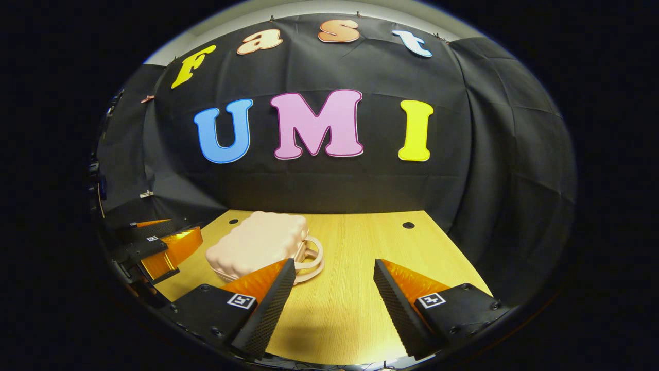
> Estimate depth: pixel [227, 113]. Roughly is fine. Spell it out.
Five hundred fifty-two millimetres
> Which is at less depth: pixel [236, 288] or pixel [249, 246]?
Pixel [236, 288]
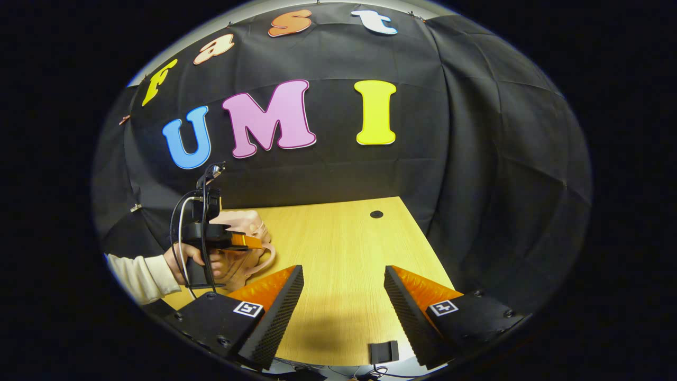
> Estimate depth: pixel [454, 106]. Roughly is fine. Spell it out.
Five hundred sixty-two millimetres
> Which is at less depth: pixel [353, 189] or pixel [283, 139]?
Pixel [283, 139]
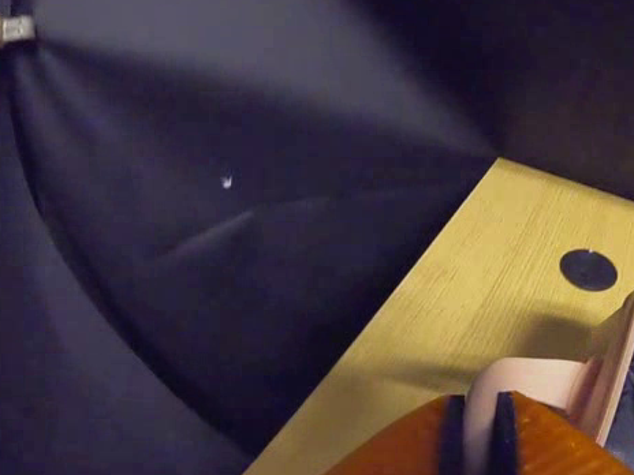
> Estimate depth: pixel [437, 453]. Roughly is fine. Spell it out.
One hundred three millimetres
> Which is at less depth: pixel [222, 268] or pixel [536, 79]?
Pixel [536, 79]
